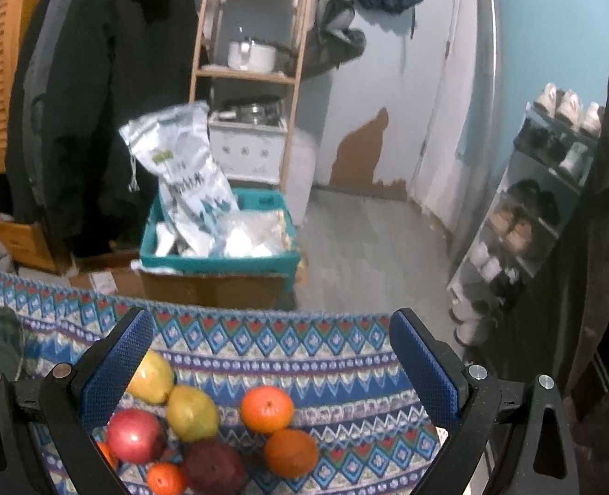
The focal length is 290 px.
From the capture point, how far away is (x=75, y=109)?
41.2cm

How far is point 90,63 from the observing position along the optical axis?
15.45 inches

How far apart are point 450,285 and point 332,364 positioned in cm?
103.0

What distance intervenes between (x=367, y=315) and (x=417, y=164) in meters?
1.592

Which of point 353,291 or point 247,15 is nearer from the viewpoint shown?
point 247,15

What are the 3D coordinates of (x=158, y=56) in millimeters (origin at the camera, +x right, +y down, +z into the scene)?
(-367, -494, 544)

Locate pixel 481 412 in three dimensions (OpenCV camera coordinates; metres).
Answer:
(0.047, 0.043, 0.054)

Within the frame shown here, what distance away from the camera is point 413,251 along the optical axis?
1.431 m

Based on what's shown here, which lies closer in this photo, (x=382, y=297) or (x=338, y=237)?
(x=382, y=297)

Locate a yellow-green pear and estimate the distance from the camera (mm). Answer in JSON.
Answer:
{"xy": [152, 378], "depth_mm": 283}

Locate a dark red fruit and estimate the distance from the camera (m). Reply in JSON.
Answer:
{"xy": [215, 468], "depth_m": 0.219}

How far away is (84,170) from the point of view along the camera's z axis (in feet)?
1.706

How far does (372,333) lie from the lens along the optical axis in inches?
17.89

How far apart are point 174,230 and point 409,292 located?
967 millimetres

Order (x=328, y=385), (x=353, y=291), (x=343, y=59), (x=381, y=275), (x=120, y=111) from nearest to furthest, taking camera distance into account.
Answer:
(x=328, y=385) → (x=120, y=111) → (x=343, y=59) → (x=353, y=291) → (x=381, y=275)

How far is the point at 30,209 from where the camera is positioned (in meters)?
0.504

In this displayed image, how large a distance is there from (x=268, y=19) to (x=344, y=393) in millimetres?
1118

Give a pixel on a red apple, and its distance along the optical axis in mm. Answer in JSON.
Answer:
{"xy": [136, 436], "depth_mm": 210}

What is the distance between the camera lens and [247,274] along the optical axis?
0.611m

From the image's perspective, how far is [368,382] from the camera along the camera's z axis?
1.301 ft
